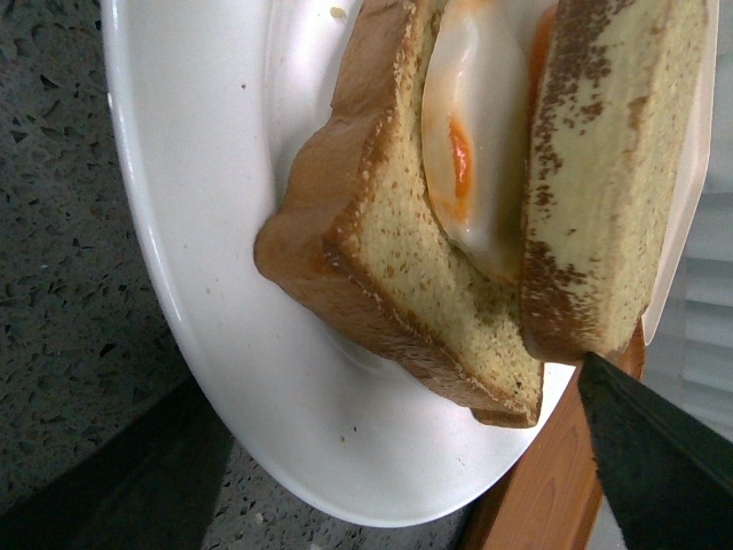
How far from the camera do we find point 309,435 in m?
0.090

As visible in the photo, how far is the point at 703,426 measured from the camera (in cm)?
7.5

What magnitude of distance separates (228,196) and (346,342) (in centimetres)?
4.5

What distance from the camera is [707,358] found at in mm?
758

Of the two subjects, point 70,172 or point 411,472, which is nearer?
point 70,172

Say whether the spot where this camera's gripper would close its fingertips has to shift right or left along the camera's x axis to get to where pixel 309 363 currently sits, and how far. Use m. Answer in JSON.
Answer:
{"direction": "left", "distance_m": 0.020}

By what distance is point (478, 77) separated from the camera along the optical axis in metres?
0.087

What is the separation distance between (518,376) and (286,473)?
0.077 metres

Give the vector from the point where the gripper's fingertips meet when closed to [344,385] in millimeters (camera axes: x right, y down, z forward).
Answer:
(-14, 2, 1)

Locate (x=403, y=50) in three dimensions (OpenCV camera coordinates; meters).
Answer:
(0.007, -0.044, 0.088)

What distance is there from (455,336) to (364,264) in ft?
0.121

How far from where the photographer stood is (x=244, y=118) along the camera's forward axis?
7.6 cm

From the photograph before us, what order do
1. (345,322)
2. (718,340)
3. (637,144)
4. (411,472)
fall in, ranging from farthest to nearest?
(718,340) > (411,472) > (345,322) > (637,144)

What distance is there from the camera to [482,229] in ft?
0.307

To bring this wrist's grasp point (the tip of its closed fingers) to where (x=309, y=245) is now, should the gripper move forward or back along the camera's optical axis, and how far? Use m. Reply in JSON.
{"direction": "back", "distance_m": 0.028}

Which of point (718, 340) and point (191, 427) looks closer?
point (191, 427)

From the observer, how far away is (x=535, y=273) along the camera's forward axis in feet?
0.287

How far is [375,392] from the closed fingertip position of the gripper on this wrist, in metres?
0.014

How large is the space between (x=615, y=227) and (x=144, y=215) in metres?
0.073

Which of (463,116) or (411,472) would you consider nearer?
(463,116)

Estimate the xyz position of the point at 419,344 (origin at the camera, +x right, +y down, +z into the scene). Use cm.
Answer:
(1.1, 1.3, 9.5)

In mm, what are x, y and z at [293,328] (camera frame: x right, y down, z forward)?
(-14, 9, 89)

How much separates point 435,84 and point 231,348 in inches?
2.46

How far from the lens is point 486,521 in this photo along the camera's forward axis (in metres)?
0.211

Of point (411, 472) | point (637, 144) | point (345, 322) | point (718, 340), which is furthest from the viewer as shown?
point (718, 340)

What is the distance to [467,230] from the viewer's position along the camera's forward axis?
3.69 inches

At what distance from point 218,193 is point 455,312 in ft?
0.187
